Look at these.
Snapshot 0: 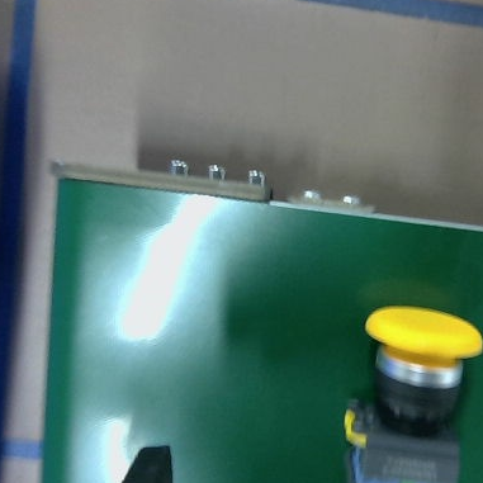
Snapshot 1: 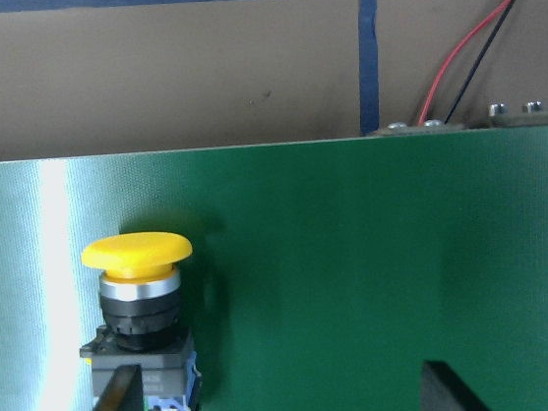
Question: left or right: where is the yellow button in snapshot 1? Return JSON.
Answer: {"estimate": "left"}

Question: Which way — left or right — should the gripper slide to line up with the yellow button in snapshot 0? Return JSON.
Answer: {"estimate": "right"}

